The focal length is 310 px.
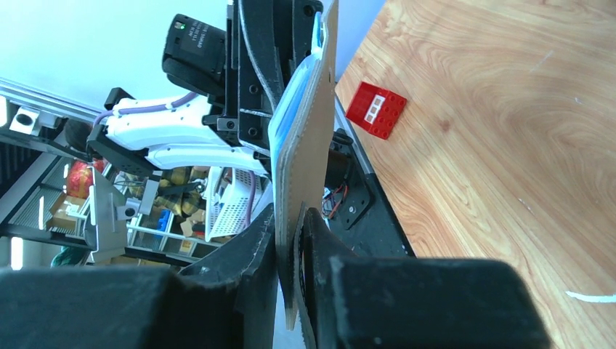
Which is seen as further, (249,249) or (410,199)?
(410,199)

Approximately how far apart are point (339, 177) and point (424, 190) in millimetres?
160

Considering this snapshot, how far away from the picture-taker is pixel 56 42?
0.617 metres

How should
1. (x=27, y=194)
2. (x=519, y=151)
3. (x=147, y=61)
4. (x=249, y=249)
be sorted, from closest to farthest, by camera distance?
(x=249, y=249) < (x=519, y=151) < (x=147, y=61) < (x=27, y=194)

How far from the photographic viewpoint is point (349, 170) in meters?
0.490

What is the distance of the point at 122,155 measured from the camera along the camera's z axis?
1.499 ft

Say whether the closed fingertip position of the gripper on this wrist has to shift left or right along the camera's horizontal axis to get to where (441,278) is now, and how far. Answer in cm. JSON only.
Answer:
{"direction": "right", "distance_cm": 2.0}

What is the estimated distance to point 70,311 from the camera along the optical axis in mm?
31

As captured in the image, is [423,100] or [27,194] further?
[27,194]

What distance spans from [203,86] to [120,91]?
243mm

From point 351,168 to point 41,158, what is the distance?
16.879 ft

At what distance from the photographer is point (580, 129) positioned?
231 millimetres

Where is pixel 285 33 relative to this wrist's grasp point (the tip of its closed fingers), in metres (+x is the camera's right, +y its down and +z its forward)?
(-0.008, -0.113, 0.062)

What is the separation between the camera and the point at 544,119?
0.256 metres

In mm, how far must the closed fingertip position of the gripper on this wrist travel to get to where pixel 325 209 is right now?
388

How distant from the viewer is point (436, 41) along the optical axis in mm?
413

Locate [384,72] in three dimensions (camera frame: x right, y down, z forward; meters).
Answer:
(0.131, -0.165, 0.511)

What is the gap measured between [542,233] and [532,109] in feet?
0.355

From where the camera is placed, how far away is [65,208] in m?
4.084

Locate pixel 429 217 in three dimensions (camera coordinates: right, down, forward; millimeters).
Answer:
(135, 49, 337)

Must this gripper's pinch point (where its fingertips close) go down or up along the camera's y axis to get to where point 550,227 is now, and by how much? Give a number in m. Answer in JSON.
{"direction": "down", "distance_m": 0.022}

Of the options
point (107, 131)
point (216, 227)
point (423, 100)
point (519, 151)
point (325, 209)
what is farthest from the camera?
point (216, 227)

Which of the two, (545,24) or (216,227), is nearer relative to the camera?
(545,24)

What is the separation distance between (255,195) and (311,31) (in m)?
0.753

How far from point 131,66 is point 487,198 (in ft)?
2.304

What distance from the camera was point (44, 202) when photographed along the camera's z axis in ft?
13.194

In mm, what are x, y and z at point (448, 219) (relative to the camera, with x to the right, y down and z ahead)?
(145, 48, 314)
